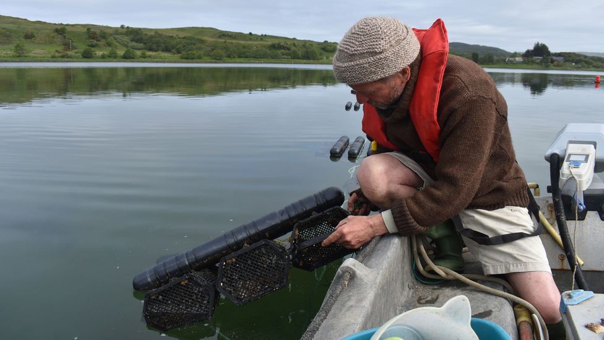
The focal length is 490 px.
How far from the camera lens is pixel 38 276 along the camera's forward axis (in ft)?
15.0

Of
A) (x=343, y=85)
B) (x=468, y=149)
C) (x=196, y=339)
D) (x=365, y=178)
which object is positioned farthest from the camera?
(x=343, y=85)

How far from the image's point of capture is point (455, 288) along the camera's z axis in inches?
118

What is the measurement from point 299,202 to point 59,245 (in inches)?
118

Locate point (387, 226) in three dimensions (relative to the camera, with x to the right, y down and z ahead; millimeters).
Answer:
(495, 325, 2809)

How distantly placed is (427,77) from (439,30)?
1.14 ft

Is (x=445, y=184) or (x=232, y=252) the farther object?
(x=232, y=252)

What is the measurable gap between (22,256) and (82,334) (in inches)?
65.6

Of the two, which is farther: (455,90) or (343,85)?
(343,85)

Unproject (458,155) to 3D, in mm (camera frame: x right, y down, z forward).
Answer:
(818, -74, 2547)

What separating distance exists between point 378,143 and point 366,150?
27.1 feet

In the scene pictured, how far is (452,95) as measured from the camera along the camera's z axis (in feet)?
8.45

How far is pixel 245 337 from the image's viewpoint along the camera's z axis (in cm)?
365

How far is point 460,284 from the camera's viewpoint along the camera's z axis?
9.93ft

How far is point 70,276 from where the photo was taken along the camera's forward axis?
4.59 meters

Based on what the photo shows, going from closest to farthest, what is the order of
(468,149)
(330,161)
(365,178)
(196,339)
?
(468,149)
(365,178)
(196,339)
(330,161)

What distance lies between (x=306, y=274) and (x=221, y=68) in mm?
57899

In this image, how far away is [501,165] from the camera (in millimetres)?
2750

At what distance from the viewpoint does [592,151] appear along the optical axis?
3.33m

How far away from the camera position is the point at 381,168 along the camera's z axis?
9.95 feet

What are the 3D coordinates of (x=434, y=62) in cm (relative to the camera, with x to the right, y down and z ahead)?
(70, -57, 260)

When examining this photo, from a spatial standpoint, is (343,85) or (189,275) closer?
(189,275)

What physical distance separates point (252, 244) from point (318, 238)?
18.2 inches
